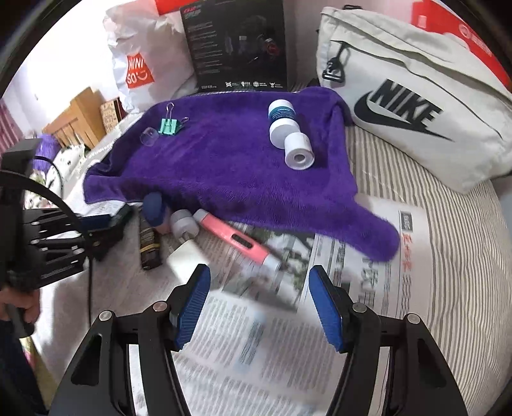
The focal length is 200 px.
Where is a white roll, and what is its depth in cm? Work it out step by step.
Position in the image: (299, 156)
Edges: (284, 151), (312, 150)
Span in pixels = √((312 − 284)² + (151 − 150)²) = 28 px
Real span ≈ 2.7 cm
Depth = focal length × real span ÷ span in pixels = 200 × 2.7 ÷ 28 = 19.3 cm
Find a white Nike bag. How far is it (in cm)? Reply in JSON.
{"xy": [409, 108], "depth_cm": 16.0}
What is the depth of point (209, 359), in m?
0.112
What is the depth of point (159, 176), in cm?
22.2
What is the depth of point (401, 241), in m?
0.142
